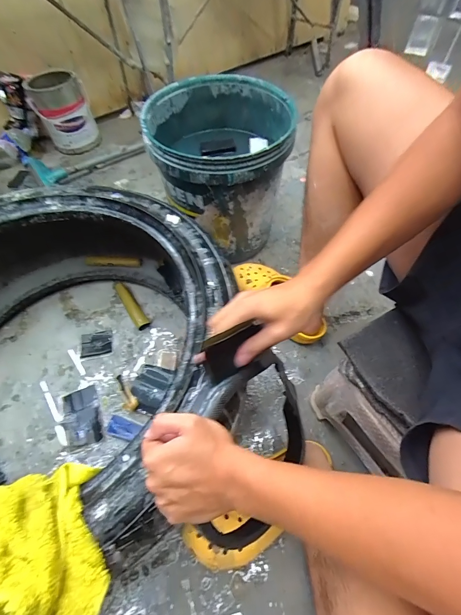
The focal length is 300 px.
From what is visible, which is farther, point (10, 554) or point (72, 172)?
point (72, 172)

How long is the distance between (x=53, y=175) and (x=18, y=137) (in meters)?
0.207

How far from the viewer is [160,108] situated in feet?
2.119

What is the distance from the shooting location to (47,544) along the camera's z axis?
279 millimetres

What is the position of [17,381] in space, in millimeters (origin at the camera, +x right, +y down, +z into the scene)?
(-463, 161, 657)

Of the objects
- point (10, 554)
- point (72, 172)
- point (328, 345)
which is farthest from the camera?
point (72, 172)

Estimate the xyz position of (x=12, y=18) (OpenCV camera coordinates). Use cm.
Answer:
(-61.4, -81.6, 85.4)

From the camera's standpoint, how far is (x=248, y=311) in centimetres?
32.0

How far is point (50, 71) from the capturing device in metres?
1.042

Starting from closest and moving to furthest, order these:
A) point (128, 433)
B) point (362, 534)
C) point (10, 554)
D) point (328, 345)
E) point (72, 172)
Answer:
point (362, 534) < point (10, 554) < point (128, 433) < point (328, 345) < point (72, 172)

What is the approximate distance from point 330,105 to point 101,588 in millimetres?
623

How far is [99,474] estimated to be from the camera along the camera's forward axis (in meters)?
0.352

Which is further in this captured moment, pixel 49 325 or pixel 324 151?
pixel 49 325

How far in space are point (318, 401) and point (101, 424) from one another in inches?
16.89

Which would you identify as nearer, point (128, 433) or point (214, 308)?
point (214, 308)

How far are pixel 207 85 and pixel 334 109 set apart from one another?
39.6cm

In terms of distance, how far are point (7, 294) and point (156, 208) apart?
1.550ft

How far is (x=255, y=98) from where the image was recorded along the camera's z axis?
68.6 cm

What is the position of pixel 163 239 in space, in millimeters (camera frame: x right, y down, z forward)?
(-120, -121, 540)

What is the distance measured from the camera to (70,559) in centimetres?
28.8

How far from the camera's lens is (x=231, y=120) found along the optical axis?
735mm

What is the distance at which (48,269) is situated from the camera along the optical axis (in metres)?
0.762

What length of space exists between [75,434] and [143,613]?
12.05 inches
